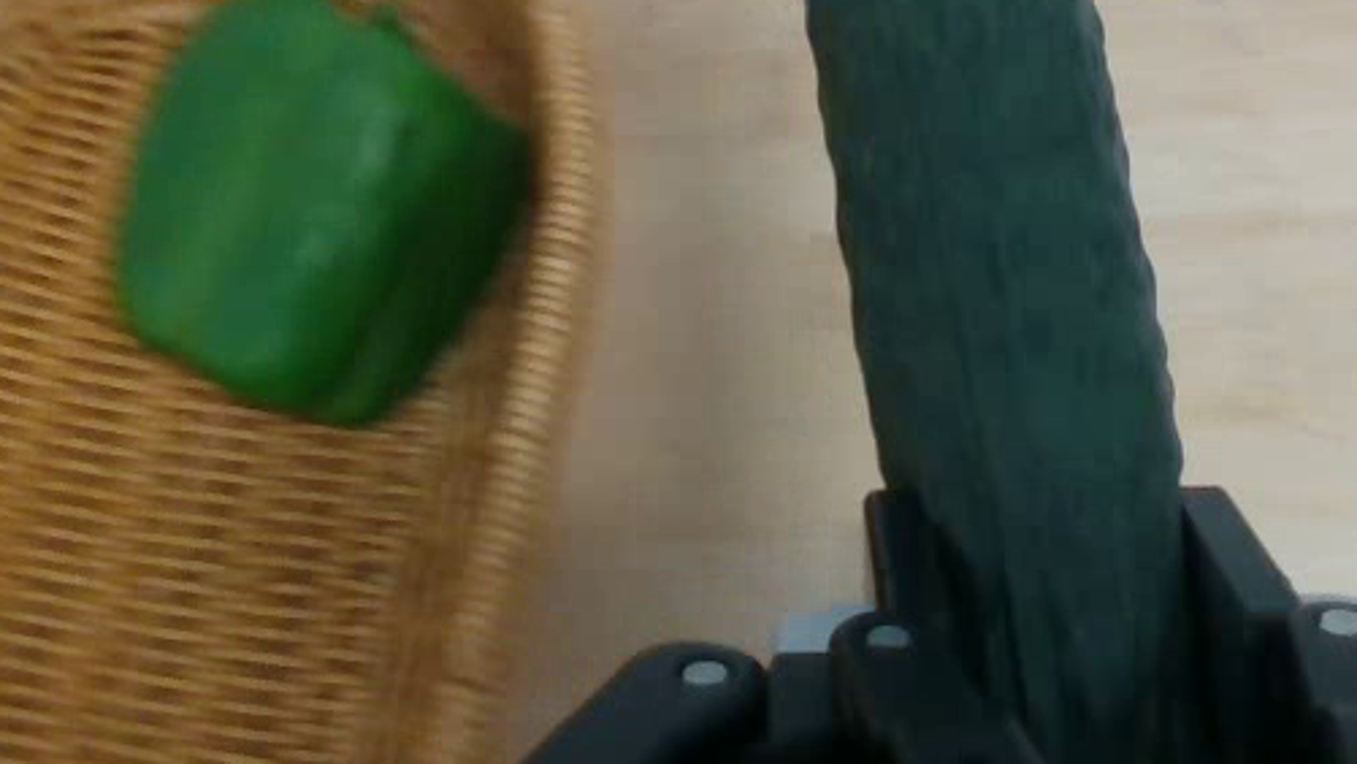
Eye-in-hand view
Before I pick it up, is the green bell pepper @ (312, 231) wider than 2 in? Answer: Yes
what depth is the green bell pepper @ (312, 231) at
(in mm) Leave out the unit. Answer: 312
